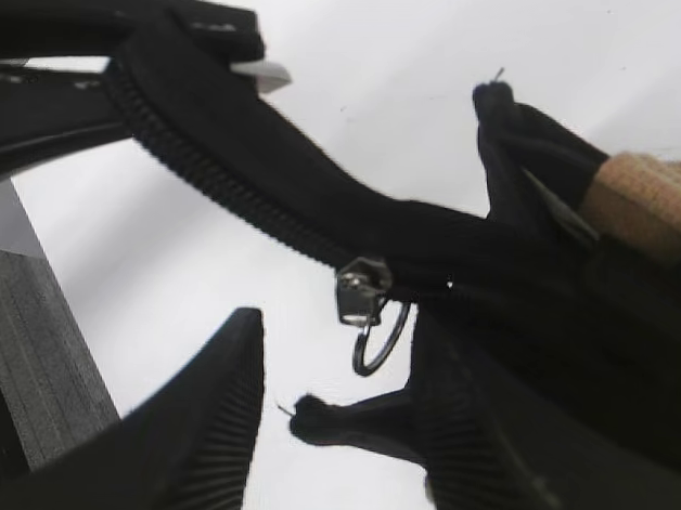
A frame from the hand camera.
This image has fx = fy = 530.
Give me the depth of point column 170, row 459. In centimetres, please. 6.6 centimetres
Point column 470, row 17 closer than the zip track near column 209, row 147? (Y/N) N
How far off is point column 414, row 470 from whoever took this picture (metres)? 0.308 metres
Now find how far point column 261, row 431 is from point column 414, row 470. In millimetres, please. 102 millimetres
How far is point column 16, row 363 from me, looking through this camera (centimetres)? 162.9 centimetres
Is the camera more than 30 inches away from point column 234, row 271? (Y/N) N
